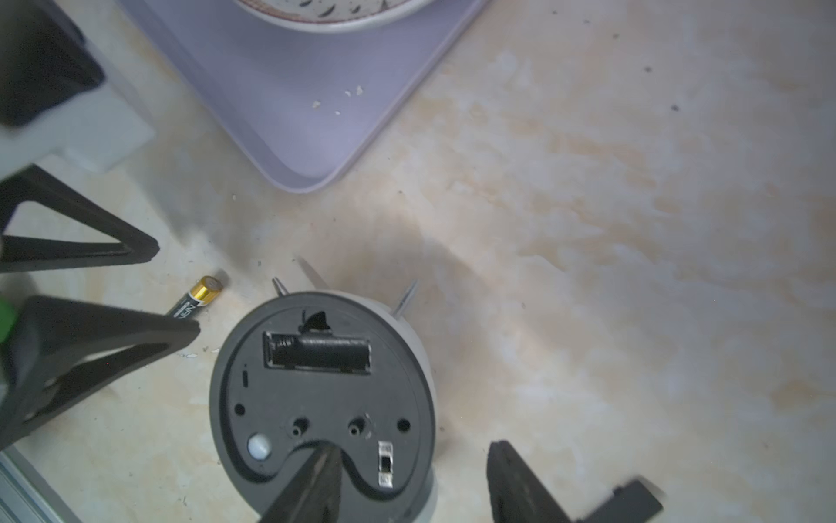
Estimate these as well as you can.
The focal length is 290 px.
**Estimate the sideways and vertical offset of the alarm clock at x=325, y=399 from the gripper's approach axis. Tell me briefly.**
Go 4.3 cm left and 2.3 cm down.

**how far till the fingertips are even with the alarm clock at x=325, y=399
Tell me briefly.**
3.8 cm in the pointing direction.

